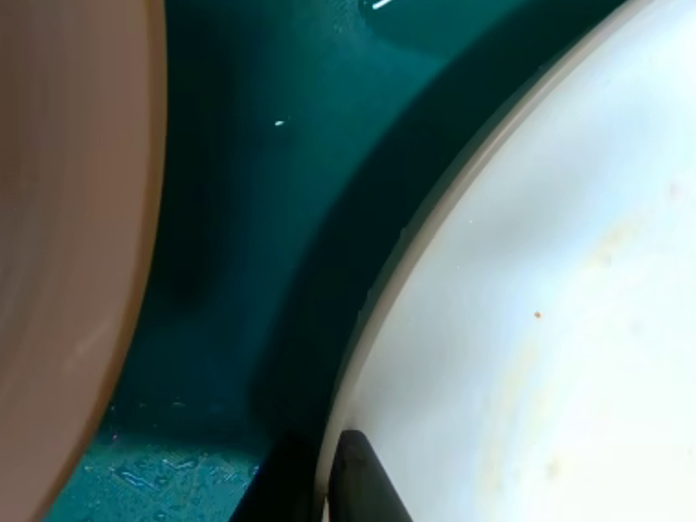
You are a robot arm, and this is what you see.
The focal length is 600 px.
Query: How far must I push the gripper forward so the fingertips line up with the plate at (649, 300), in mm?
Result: 17 millimeters.
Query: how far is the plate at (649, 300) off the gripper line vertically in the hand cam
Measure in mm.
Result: Up 19 millimeters.
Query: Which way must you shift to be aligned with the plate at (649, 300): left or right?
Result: Right.
